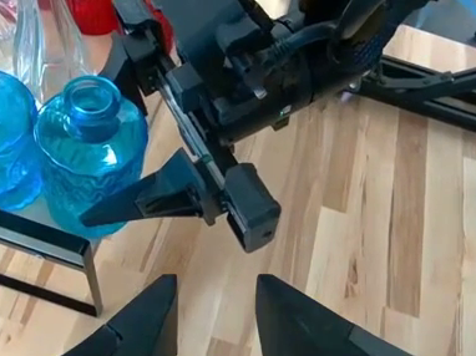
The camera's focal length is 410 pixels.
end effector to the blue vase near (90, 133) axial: 11.7 centimetres
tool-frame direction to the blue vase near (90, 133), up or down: up
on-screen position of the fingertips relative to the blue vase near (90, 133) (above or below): below
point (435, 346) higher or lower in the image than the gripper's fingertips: lower
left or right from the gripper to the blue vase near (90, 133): left
